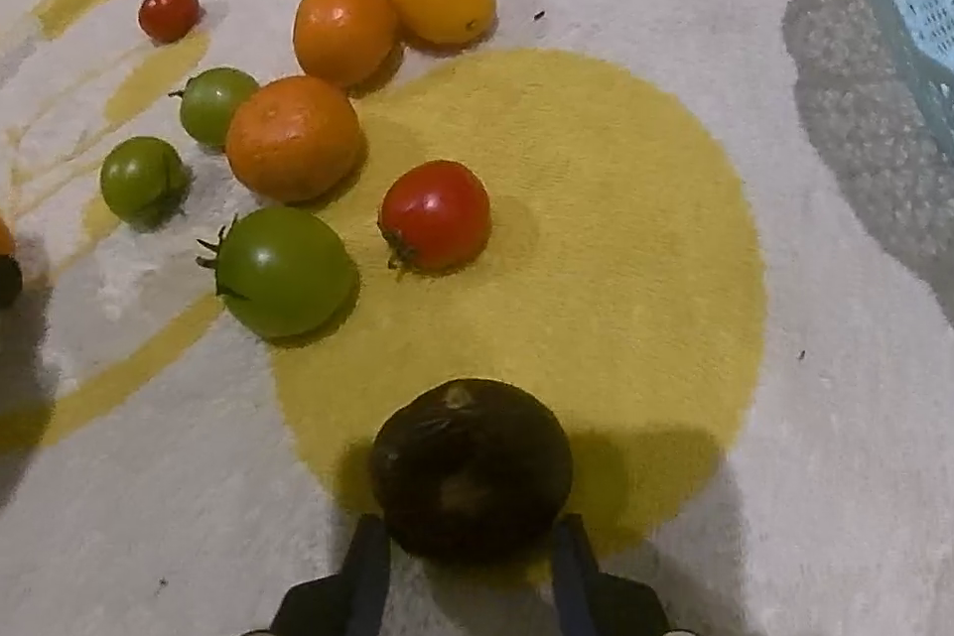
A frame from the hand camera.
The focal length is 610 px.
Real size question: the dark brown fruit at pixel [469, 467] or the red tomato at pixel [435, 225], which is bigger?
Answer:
the dark brown fruit
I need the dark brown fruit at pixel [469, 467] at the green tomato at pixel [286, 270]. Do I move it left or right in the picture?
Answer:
left
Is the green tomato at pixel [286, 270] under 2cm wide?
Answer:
no
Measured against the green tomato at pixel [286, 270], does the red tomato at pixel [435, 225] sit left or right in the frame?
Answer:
right
